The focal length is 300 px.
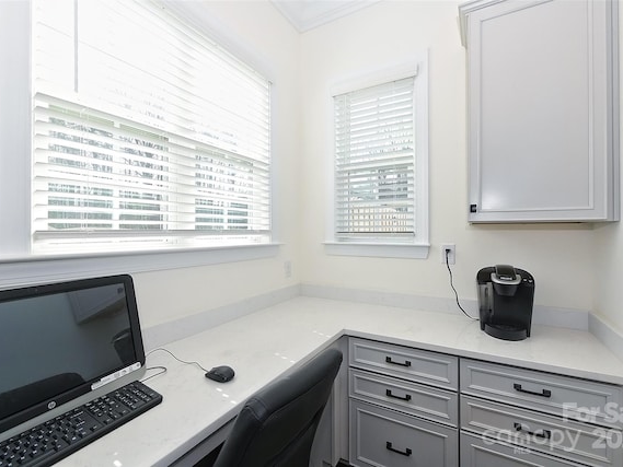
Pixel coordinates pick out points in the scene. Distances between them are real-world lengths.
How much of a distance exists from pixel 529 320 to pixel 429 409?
639 millimetres

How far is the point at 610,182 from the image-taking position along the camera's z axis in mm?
1198

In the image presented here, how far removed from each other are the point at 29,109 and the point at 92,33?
1.40 ft

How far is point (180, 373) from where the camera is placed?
3.78 ft

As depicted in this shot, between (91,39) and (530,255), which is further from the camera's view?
(530,255)

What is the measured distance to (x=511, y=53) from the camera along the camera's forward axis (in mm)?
1380

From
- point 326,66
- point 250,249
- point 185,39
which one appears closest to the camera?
point 185,39

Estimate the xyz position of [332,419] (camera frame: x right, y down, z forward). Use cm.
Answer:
(12, 100, 160)

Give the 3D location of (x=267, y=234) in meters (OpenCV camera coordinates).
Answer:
(-0.30, 0.01, 2.11)

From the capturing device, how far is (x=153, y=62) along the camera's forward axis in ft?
4.68

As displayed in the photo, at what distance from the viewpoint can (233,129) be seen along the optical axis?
1.84 metres

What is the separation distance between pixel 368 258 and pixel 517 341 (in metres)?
1.00

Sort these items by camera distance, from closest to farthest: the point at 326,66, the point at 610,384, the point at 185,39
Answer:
1. the point at 610,384
2. the point at 185,39
3. the point at 326,66

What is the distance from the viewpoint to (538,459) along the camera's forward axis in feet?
3.82

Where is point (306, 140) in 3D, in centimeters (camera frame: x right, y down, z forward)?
(-4, -75, 241)

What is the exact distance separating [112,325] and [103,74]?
0.99 metres

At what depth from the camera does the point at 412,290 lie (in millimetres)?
1958

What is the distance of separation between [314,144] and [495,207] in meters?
1.40

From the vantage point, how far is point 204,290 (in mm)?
1633

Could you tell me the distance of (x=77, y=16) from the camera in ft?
3.85

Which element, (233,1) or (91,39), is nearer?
(91,39)

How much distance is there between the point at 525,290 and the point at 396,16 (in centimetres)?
190
